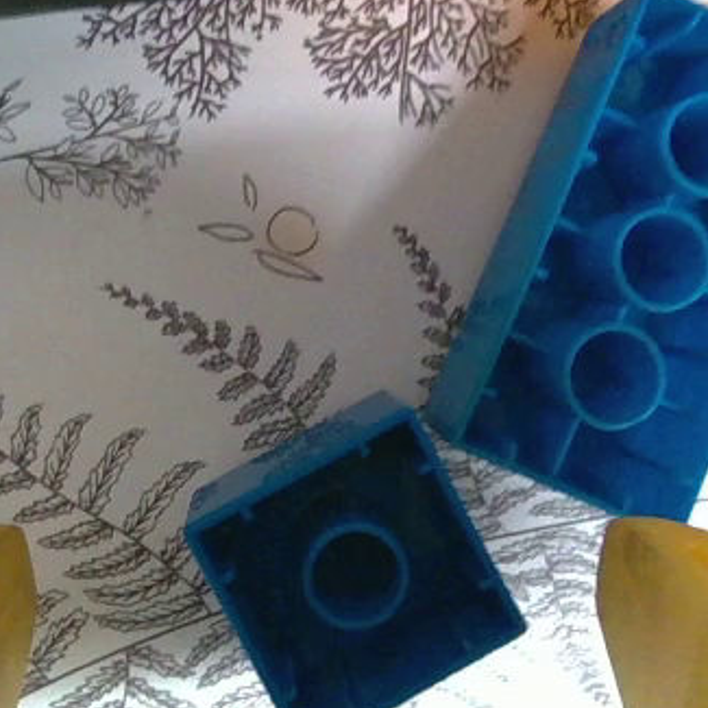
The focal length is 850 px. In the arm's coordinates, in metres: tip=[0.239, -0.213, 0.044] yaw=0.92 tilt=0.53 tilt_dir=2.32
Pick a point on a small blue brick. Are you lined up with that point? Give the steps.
Small blue brick: at (354, 597)
Spot straight below the gripper: (305, 533)
Error right in the image ≈ 0.007 m
Error up in the image ≈ -0.009 m
Image right, in the arm's axes = (cos(yaw), sin(yaw)) = (cos(0.92), sin(0.92)) = (0.606, 0.796)
Image up, in the arm's axes = (-sin(yaw), cos(yaw)) = (-0.796, 0.606)
Move = error right × image right + error up × image up = 0.007 × (0.606, 0.796) + (-0.009) × (-0.796, 0.606) = (0.011, 0.000) m
Target = tip + move = (0.239, -0.213) + (0.011, 0.000) = (0.250, -0.213) m
Length of the move = √(0.011² + 0.000²) = 0.011 m
Lined up (within 0.02 m)? 0.011 < 0.02, so yes
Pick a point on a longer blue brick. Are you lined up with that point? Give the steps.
Longer blue brick: at (641, 293)
Spot straight below the gripper: (305, 533)
Error right in the image ≈ 0.043 m
Error up in the image ≈ 0.029 m
Image right, in the arm's axes = (cos(yaw), sin(yaw)) = (cos(0.92), sin(0.92)) = (0.606, 0.796)
Image up, in the arm's axes = (-sin(yaw), cos(yaw)) = (-0.796, 0.606)
Move = error right × image right + error up × image up = 0.043 × (0.606, 0.796) + 0.029 × (-0.796, 0.606) = (0.003, 0.052) m
Target = tip + move = (0.239, -0.213) + (0.003, 0.052) = (0.242, -0.161) m
Length of the move = √(0.003² + 0.052²) = 0.052 m
Lined up (within 0.02 m)? 0.052 ≥ 0.02, so no
